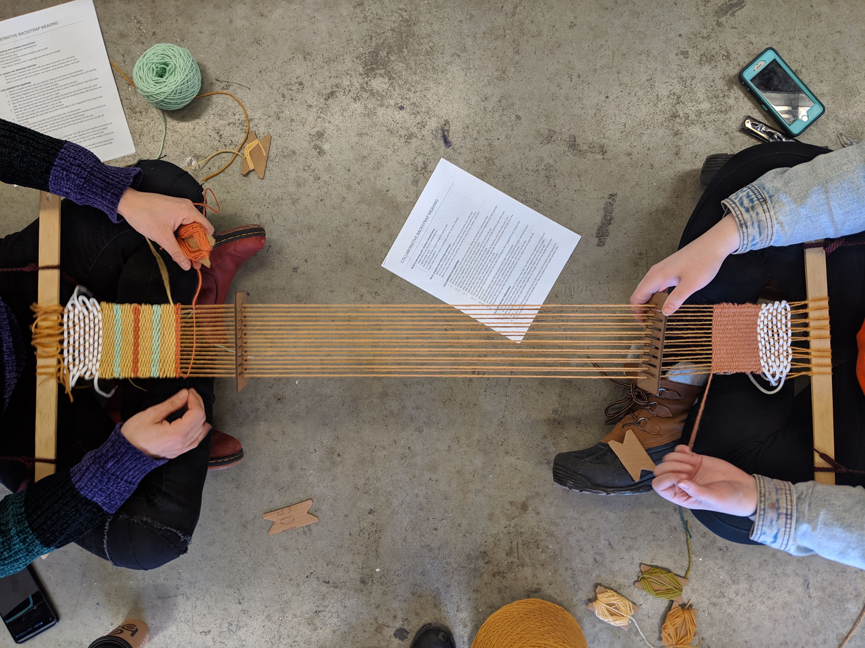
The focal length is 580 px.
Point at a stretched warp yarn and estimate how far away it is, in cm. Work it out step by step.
Location: (403, 339)
Endpoints: (34, 339), (827, 333)
Span in the image = √((827 − 34)² + (339 − 333)²) = 793 px
Actual span ≈ 125.9 cm
Depth = focal length × actual span ÷ span in the image = 580 × 125.9 ÷ 793 = 92.1 cm
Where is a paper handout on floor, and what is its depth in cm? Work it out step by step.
Location: (480, 251)
Endpoints: (411, 212), (551, 288)
Span in the image = √((551 − 411)² + (288 − 212)²) = 159 px
Actual span ≈ 28.3 cm
Depth = focal length × actual span ÷ span in the image = 580 × 28.3 ÷ 159 = 103.2 cm
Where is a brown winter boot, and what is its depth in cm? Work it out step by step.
Location: (648, 431)
Endpoints: (570, 488), (703, 386)
Span in the image = √((703 − 570)² + (488 − 386)²) = 168 px
Actual span ≈ 27.5 cm
Depth = focal length × actual span ÷ span in the image = 580 × 27.5 ÷ 168 = 94.9 cm
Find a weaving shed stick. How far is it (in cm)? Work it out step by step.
Location: (47, 362)
Endpoints: (44, 476), (49, 194)
Span in the image = √((49 − 44)² + (476 − 194)²) = 282 px
Actual span ≈ 40.2 cm
Depth = focal length × actual span ÷ span in the image = 580 × 40.2 ÷ 282 = 82.7 cm
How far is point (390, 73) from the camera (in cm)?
104.3
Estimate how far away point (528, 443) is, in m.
1.02
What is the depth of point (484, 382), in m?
1.03
